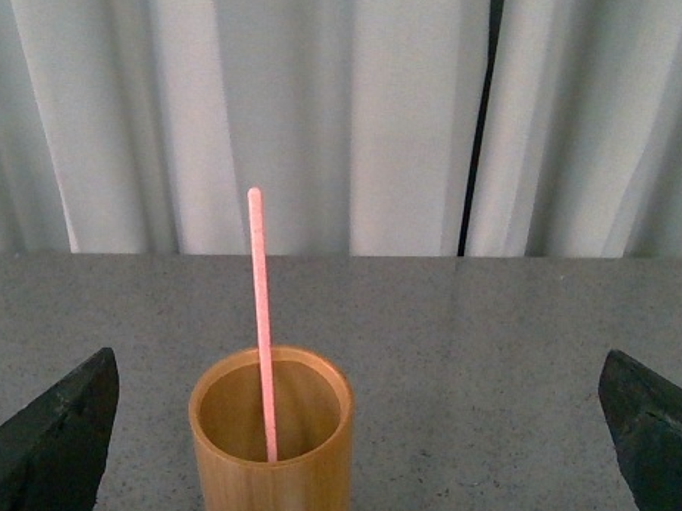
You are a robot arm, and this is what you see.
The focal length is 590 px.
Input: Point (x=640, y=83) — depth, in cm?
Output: approx. 55.4 centimetres
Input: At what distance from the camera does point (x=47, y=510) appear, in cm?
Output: approx. 7.7 centimetres
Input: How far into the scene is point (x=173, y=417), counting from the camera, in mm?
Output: approx. 441 millimetres
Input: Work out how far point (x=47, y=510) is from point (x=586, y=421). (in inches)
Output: approx. 17.7 inches
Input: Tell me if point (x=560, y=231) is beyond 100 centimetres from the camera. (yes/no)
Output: no
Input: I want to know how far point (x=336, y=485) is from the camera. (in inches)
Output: approx. 11.2 inches
